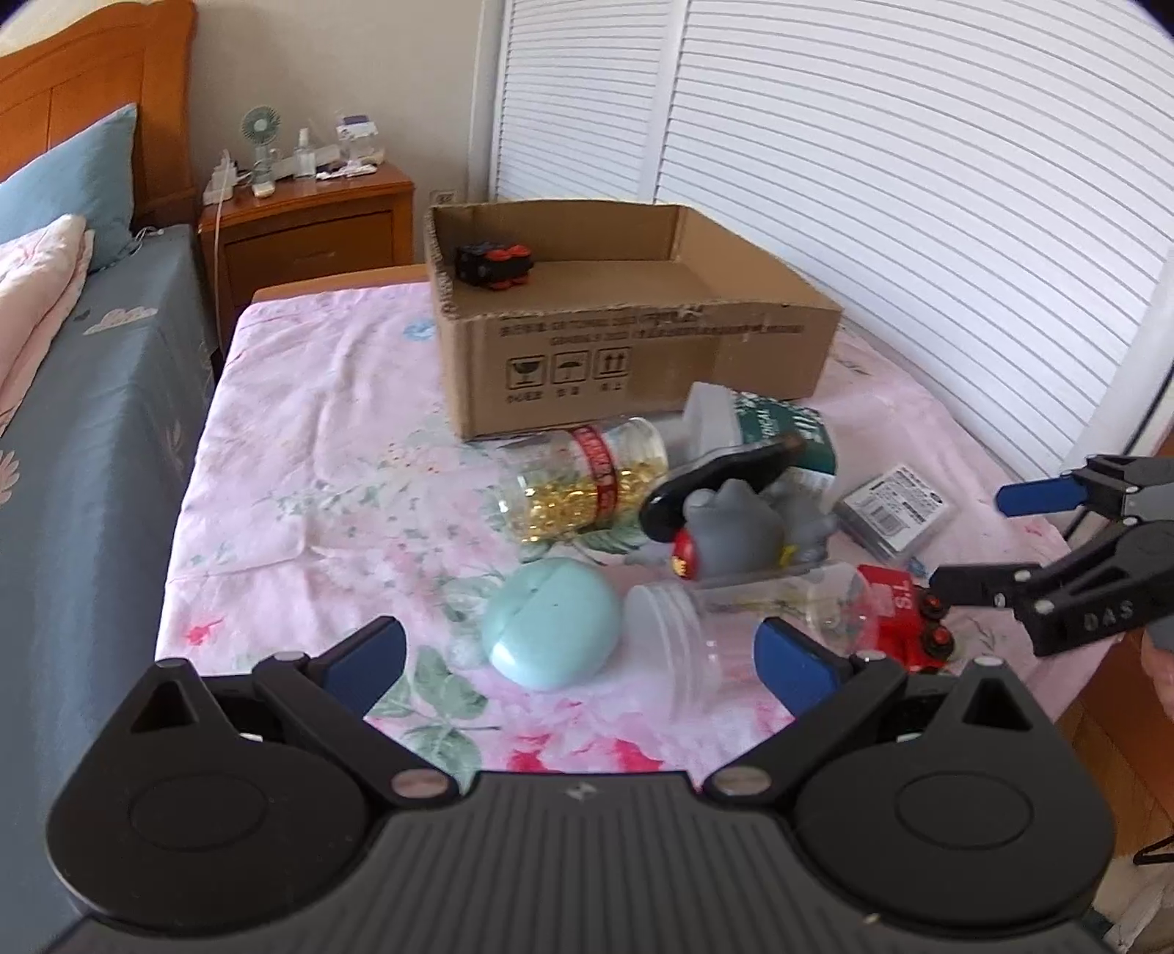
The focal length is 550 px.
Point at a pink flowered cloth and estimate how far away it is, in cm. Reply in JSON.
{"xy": [309, 454], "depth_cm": 27.9}
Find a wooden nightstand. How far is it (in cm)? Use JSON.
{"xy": [309, 219], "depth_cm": 91.5}
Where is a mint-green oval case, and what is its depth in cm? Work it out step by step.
Position in the image: (551, 621)
Edges: (503, 582), (602, 668)
Span in the image = sqrt((602 - 503)^2 + (668 - 582)^2) = 131 px
Physical span ≈ 5.1 cm
Depth = focal length * physical span / span in the image = 550 * 5.1 / 131 = 21.4 cm
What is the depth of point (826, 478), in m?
0.259
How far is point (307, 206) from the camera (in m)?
0.893
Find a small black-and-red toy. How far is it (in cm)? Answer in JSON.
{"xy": [494, 263], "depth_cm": 39.8}
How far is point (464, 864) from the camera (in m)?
0.045
